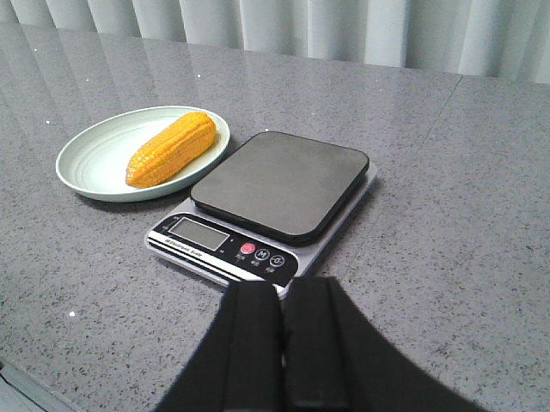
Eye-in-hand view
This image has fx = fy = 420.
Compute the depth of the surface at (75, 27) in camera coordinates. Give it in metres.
1.075 metres
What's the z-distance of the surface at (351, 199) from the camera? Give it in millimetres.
392 millimetres
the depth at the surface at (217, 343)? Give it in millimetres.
82 millimetres
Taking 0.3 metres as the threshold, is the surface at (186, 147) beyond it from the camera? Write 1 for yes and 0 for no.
1
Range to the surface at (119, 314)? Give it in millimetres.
335 millimetres
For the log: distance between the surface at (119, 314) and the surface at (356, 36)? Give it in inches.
23.9 inches
